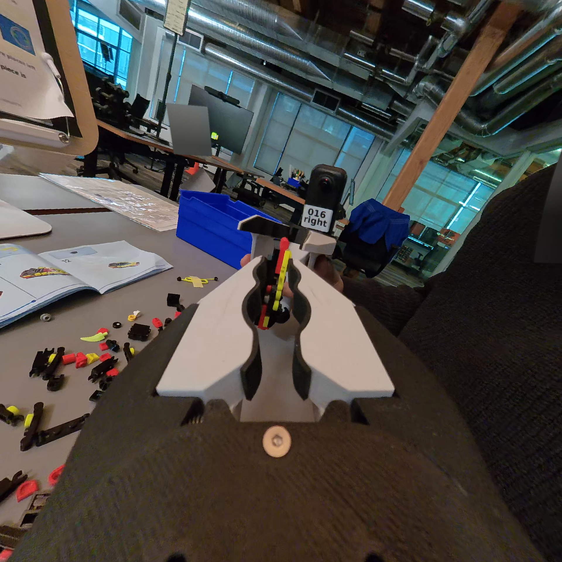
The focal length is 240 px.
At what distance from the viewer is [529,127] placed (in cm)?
303.0

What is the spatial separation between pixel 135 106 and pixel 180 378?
4315mm

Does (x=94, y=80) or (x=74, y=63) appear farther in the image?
(x=94, y=80)

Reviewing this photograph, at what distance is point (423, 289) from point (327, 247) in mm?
240

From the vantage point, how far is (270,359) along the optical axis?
315 mm

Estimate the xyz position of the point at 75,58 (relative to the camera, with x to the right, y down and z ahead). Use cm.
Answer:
(-28.4, -30.8, 32.5)

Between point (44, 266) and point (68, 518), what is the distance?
12.48 inches

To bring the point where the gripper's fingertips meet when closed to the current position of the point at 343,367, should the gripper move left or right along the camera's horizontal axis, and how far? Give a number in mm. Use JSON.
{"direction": "right", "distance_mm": 19}

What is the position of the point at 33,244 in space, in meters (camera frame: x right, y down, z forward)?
(-0.336, -0.050, 0.320)

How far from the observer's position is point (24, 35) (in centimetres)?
26.6

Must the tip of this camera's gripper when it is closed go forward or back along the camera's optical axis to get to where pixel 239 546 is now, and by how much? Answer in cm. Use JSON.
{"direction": "back", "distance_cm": 11.5}

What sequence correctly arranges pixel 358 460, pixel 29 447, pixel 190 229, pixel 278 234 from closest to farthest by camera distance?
pixel 358 460 < pixel 29 447 < pixel 278 234 < pixel 190 229

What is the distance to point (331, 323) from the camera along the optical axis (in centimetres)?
8.6

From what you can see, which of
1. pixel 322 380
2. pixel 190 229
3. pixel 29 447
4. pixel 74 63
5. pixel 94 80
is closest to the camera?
pixel 322 380

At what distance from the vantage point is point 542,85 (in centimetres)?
231.6

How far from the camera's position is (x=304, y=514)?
41 millimetres

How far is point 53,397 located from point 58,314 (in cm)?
9.9

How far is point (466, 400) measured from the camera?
0.197 metres

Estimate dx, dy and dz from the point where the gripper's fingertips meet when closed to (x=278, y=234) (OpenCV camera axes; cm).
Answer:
(-0.3, -3.5, 9.7)

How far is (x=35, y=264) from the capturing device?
25.7 centimetres

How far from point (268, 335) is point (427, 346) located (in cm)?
20.6

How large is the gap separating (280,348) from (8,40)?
18.44 inches

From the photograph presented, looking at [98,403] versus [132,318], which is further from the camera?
[132,318]

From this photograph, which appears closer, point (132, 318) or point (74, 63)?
point (132, 318)

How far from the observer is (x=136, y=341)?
254mm

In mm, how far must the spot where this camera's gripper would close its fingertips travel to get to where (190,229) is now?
422

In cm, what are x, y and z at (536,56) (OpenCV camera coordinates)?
(201.4, -176.9, 185.9)
